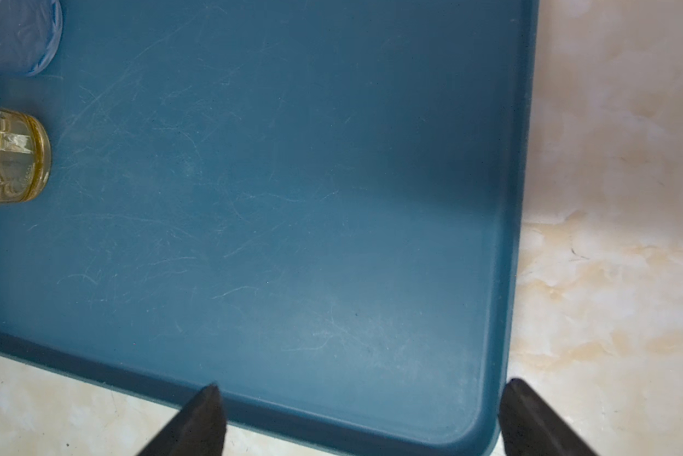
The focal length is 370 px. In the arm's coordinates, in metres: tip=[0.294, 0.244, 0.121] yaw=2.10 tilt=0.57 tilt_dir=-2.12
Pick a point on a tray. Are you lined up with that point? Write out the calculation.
Tray: pixel (277, 164)
Going straight down, the gripper lands at: (416, 301)
Gap right in the image ≈ -0.079 m
Gap up in the image ≈ 0.068 m
Image right, in the arm's axes = (cos(yaw), sin(yaw)) = (cos(2.10), sin(2.10)) = (-0.505, 0.863)
Image up, in the arm's axes = (-sin(yaw), cos(yaw)) = (-0.863, -0.505)
Move = gap right * image right + gap up * image up = -0.079 * (-0.505, 0.863) + 0.068 * (-0.863, -0.505) = (-0.019, -0.103) m
New position = tip + move = (0.294, 0.244) + (-0.019, -0.103) = (0.275, 0.141) m
Length of the move = sqrt((-0.019)^2 + (-0.103)^2) = 0.105 m
Lined up (within 0.02 m)? 0.105 >= 0.02, so no
